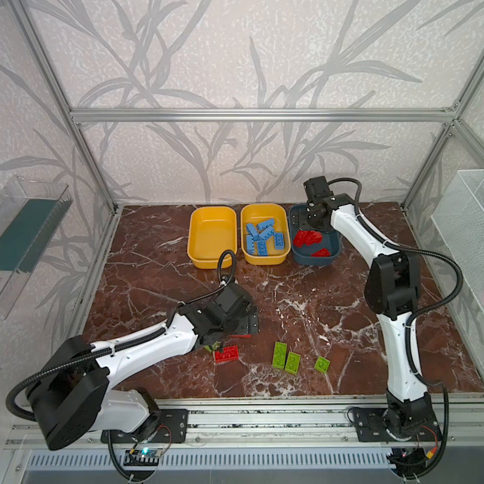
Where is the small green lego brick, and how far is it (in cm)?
(322, 364), 82.8 cm
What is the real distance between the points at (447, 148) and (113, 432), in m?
1.275
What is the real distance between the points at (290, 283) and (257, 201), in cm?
40.1
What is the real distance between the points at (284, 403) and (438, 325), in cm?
51.3
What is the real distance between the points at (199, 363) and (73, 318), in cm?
44.8
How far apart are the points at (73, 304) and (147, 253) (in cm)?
28.1
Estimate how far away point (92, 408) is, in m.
0.402
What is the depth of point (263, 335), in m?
0.898
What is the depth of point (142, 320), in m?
0.928
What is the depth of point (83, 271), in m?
1.075
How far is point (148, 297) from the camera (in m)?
0.978
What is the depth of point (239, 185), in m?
1.203
